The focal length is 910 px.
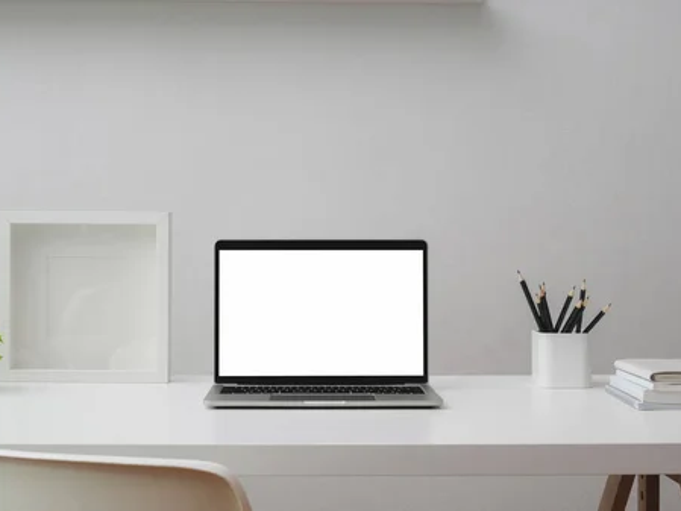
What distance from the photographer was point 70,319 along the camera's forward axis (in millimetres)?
1755

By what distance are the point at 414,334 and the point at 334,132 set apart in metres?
1.11

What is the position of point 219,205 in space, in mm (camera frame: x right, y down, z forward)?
(-355, -146, 2653)

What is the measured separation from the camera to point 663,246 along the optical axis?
2.74 m

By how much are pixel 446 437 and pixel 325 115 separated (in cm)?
153

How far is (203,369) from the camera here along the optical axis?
2.67m

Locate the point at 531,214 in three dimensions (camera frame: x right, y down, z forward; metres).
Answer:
(0.57, -0.12, 2.70)

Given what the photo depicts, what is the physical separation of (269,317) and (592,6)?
5.23 feet

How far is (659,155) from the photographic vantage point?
272 centimetres

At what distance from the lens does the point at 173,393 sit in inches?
64.7

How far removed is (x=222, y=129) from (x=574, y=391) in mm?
1375

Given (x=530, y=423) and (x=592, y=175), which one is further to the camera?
(x=592, y=175)

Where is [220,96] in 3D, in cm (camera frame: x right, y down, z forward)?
(-35, -46, 265)

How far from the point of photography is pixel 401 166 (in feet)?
8.79

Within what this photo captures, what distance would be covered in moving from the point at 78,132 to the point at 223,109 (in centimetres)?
43

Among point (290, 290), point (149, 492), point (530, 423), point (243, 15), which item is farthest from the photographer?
point (243, 15)

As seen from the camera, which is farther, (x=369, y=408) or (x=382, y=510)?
(x=382, y=510)

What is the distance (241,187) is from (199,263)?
255 mm

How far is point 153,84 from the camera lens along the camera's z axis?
104 inches

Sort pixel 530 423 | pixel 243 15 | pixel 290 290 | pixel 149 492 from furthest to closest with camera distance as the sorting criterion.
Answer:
pixel 243 15
pixel 290 290
pixel 530 423
pixel 149 492

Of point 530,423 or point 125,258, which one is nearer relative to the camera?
point 530,423

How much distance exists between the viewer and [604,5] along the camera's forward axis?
8.90 feet

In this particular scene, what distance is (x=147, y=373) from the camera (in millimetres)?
1734
